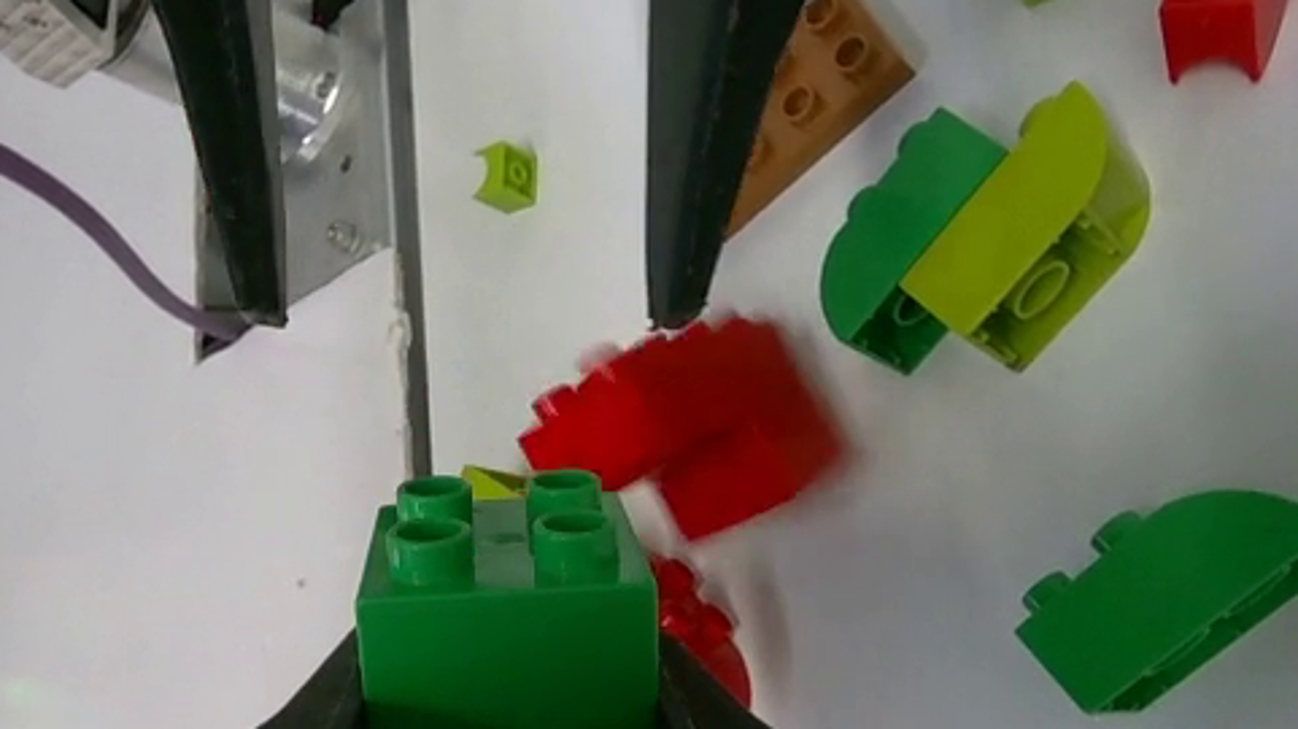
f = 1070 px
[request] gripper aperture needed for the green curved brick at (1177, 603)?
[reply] 27 mm
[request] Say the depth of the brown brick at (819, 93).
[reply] 256 mm
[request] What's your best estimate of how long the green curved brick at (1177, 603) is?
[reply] 46 mm
